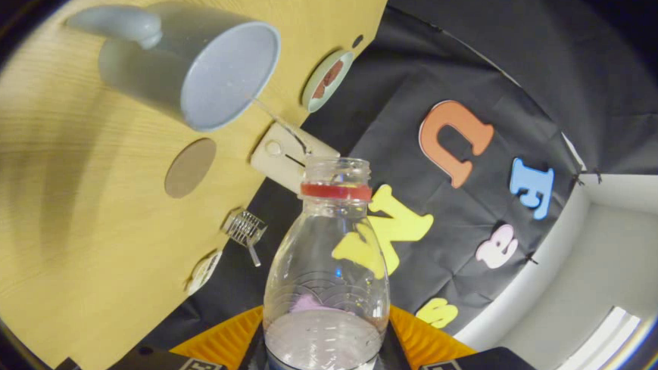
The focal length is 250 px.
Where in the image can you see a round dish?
[326,81]

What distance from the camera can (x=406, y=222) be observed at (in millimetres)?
913

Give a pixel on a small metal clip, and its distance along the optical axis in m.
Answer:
(246, 229), 0.637 m

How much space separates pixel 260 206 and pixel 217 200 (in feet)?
1.059

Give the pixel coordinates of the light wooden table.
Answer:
(60, 216)

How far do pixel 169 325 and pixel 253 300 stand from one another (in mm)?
460

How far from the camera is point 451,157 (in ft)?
2.880

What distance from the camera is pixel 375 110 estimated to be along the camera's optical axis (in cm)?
82.3

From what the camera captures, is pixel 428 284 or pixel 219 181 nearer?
pixel 219 181

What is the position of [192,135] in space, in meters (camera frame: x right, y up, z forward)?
(-0.171, 0.077, 0.276)

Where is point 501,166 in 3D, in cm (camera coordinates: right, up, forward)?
(75.5, 11.8, 90.0)

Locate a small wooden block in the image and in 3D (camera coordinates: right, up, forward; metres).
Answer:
(287, 152), at (-0.082, 0.075, 0.487)

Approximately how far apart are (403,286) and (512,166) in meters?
0.805

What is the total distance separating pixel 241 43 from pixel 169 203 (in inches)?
12.79

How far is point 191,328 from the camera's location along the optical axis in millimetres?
852

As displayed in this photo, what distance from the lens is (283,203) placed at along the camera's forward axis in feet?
2.786

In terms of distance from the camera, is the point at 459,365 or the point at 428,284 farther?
the point at 428,284

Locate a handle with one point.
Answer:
(126,24)

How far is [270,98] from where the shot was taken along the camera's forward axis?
430 mm

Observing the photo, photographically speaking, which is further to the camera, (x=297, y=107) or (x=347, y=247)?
(x=297, y=107)

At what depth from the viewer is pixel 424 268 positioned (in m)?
0.966

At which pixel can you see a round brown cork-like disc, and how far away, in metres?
[190, 166], 0.318 metres

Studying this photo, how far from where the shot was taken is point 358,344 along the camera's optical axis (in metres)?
0.085
